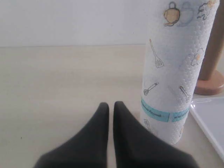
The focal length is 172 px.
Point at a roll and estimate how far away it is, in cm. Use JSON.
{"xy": [175, 70], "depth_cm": 22.1}
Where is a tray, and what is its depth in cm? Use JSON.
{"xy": [213, 122], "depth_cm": 34.5}
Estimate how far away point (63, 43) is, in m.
0.65
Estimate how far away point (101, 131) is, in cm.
7.7
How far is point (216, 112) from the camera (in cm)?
36.7
